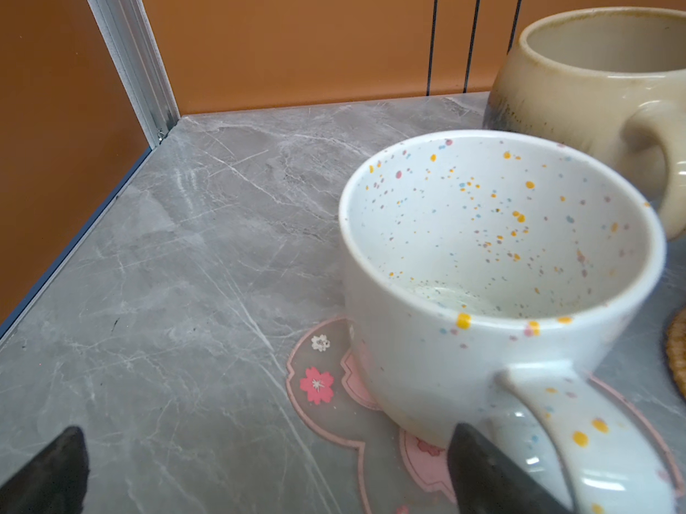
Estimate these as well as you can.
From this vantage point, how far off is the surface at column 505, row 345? 0.103m
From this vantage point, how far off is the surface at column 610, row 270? 0.132m
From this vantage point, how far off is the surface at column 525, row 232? 0.172m
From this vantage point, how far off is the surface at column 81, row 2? 0.335m
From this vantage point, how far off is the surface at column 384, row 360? 0.134m
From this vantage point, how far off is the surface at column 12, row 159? 0.269m
